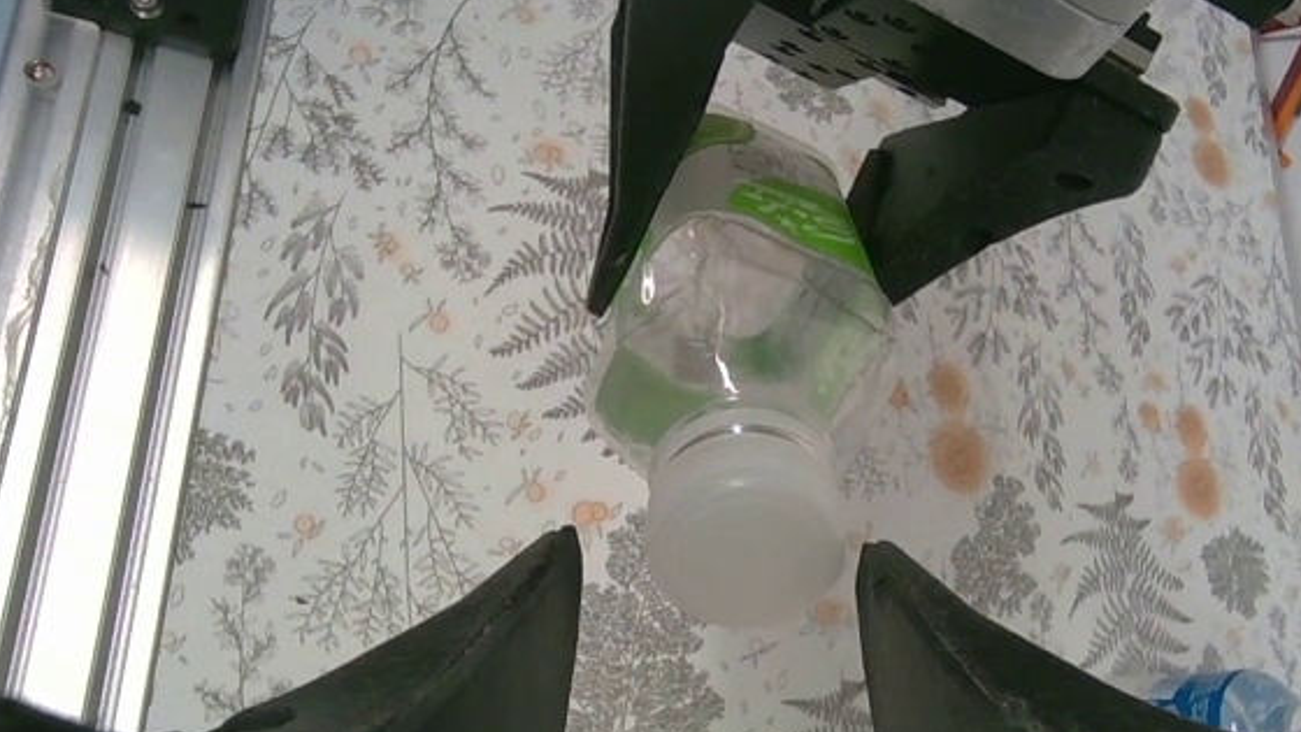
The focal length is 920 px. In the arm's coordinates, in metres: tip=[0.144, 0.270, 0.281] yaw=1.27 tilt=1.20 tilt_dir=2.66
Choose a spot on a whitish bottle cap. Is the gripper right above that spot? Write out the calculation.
Whitish bottle cap: pixel (746, 526)
Spot straight below the gripper: (718, 560)
Error right in the image ≈ 0.002 m
Error up in the image ≈ 0.005 m
Image right, in the arm's axes = (cos(yaw), sin(yaw)) = (cos(1.27), sin(1.27)) = (0.296, 0.955)
Image up, in the arm's axes = (-sin(yaw), cos(yaw)) = (-0.955, 0.296)
Move = error right * image right + error up * image up = 0.002 * (0.296, 0.955) + 0.005 * (-0.955, 0.296) = (-0.004, 0.003) m
Target = tip + move = (0.144, 0.270) + (-0.004, 0.003) = (0.140, 0.273) m
Length of the move = sqrt((-0.004)^2 + 0.003^2) = 0.005 m
Lined up (within 0.02 m)? 0.005 < 0.02, so yes
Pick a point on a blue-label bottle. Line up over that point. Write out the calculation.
Blue-label bottle: pixel (1225, 702)
Spot straight below the gripper: (718, 560)
Error right in the image ≈ 0.318 m
Error up in the image ≈ -0.020 m
Image right, in the arm's axes = (cos(yaw), sin(yaw)) = (cos(1.27), sin(1.27)) = (0.296, 0.955)
Image up, in the arm's axes = (-sin(yaw), cos(yaw)) = (-0.955, 0.296)
Move = error right * image right + error up * image up = 0.318 * (0.296, 0.955) + (-0.020) * (-0.955, 0.296) = (0.113, 0.298) m
Target = tip + move = (0.144, 0.270) + (0.113, 0.298) = (0.257, 0.568) m
Length of the move = sqrt(0.113^2 + 0.298^2) = 0.319 m
Lined up already (within 0.02 m)? 0.319 >= 0.02, so no
